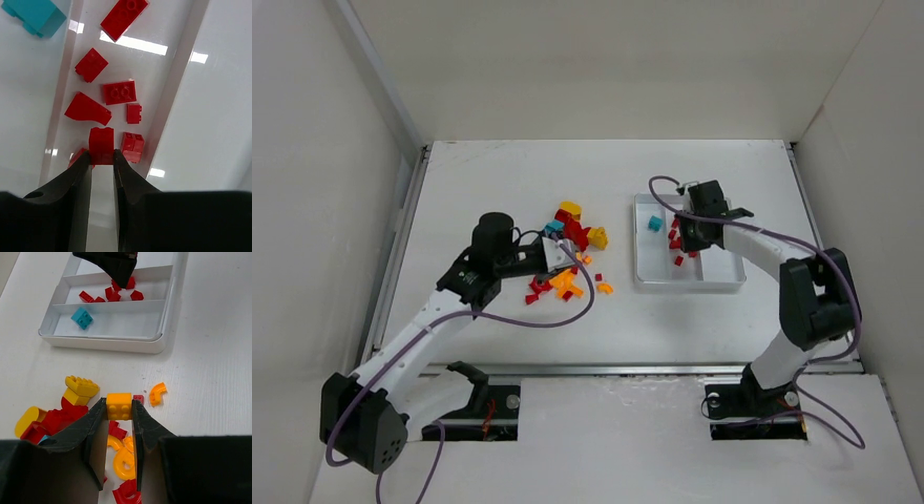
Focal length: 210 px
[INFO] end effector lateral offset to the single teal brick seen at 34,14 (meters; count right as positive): -0.040
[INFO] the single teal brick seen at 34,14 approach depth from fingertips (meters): 0.051
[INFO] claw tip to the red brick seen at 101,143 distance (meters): 0.010
